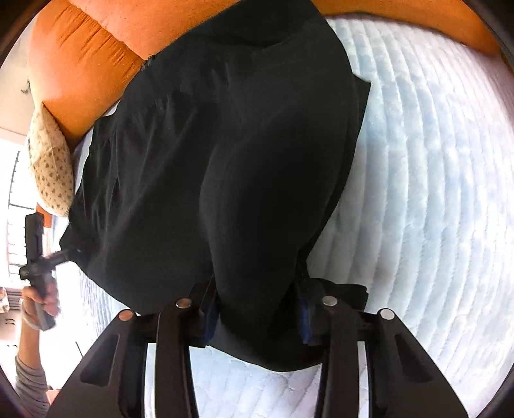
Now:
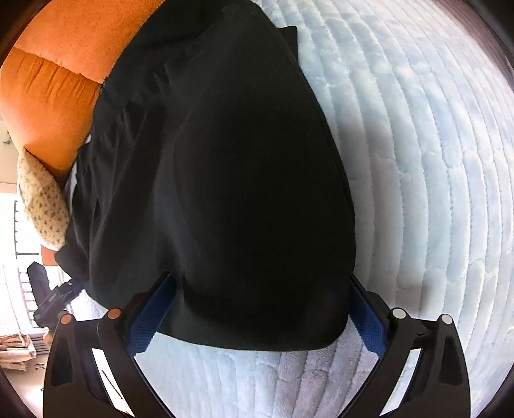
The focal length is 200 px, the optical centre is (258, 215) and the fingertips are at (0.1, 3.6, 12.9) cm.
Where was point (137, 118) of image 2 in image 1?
[183, 111]
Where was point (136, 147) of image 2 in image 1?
[180, 142]
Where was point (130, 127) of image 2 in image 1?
[173, 118]
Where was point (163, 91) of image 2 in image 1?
[220, 90]
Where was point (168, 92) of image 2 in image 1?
[225, 94]
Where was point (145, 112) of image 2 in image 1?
[194, 107]
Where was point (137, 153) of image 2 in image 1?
[180, 149]
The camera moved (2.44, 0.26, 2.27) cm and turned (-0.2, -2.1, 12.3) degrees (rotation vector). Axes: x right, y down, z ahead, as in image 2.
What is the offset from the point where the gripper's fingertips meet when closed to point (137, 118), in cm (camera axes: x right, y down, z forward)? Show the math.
Match in image 1: (183, 111)
Lens distortion: too large to triangulate
Estimated depth ≈ 17.8 cm
Right of the camera ≈ -13.9 cm
Down from the camera ≈ -11.0 cm
From the fingertips = (right, down, depth) - fingertips = (-13.9, -11.0, 17.8) - (0.1, 3.6, 12.9) = (-14.0, -14.6, 4.9) cm
Between the fingers? no
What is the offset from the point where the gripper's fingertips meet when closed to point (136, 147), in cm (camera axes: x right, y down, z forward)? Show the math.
Match in image 1: (180, 142)
Lens distortion: too large to triangulate
Estimated depth ≈ 17.0 cm
Right of the camera ≈ -12.7 cm
Down from the camera ≈ -7.0 cm
From the fingertips = (right, down, depth) - fingertips = (-12.7, -7.0, 17.0) - (0.1, 3.6, 12.9) = (-12.8, -10.6, 4.1) cm
Between the fingers? no
